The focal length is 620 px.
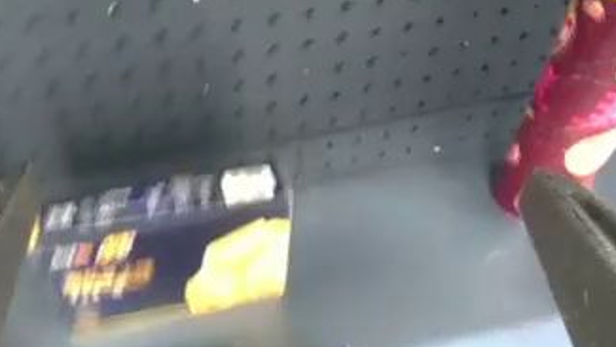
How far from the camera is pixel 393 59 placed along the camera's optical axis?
47.1 centimetres

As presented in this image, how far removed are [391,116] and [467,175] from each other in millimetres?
96

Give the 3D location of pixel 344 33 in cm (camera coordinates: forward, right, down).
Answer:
(44.1, 2.3, -9.4)

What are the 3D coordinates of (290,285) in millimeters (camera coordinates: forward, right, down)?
(469, -13, 84)

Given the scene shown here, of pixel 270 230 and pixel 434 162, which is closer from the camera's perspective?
pixel 270 230

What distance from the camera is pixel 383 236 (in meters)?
0.508

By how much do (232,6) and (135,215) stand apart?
141 millimetres

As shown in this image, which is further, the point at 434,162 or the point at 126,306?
the point at 434,162

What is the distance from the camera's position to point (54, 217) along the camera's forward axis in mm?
360

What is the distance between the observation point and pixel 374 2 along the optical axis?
430 millimetres

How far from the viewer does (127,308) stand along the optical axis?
1.363 feet

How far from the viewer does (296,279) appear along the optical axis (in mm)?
472

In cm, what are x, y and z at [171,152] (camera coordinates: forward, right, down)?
(46.1, -10.1, -1.5)

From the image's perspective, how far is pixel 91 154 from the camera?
1.434 ft

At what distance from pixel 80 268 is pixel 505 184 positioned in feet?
1.090

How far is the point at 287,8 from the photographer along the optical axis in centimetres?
41.0

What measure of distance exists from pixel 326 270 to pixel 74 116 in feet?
0.705

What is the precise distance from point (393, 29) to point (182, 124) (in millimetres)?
159

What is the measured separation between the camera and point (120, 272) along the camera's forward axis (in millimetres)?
387

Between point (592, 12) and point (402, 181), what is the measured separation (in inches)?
7.79

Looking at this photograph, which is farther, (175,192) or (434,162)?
(434,162)
